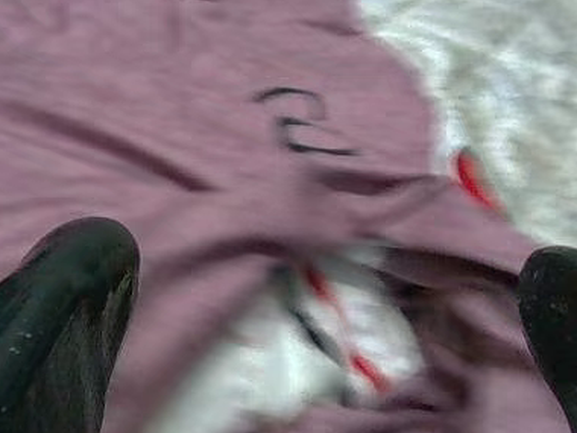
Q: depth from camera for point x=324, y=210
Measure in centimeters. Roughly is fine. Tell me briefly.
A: Looks like 25 centimetres.
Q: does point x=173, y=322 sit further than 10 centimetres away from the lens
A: yes
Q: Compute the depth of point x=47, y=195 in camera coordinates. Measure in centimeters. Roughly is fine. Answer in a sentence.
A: Point x=47, y=195 sits about 31 centimetres away.
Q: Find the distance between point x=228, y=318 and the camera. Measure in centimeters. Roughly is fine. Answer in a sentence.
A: It's roughly 22 centimetres from the lens.
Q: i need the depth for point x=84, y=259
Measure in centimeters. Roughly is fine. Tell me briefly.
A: Approximately 8 centimetres.
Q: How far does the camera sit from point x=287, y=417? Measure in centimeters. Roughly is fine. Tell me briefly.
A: 23 centimetres or so.
